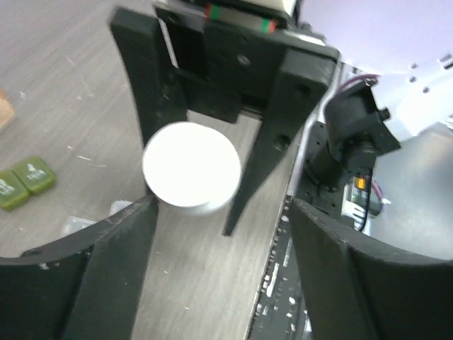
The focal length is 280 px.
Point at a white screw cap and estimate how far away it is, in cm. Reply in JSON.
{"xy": [191, 161], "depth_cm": 12.8}
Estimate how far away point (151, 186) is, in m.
0.127
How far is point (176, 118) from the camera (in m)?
0.183
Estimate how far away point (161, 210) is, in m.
0.342
